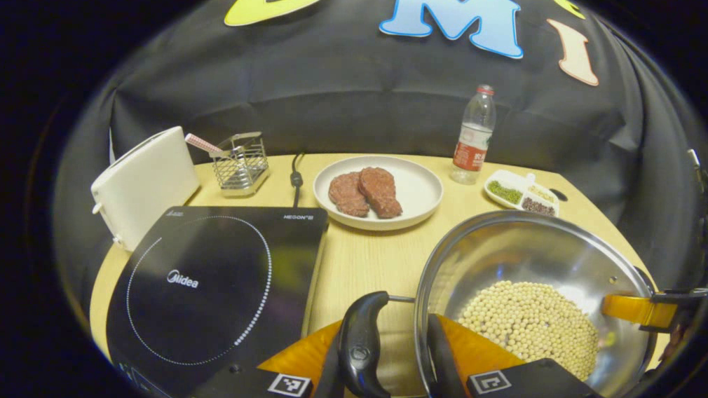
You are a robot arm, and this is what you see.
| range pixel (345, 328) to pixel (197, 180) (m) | 0.481 |
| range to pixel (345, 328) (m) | 0.104 |
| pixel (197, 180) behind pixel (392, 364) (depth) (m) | 0.266 |
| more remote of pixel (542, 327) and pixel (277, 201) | pixel (277, 201) |
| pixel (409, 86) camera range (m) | 0.423 |
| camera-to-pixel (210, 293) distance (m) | 0.154 |
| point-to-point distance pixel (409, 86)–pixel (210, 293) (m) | 0.520 |
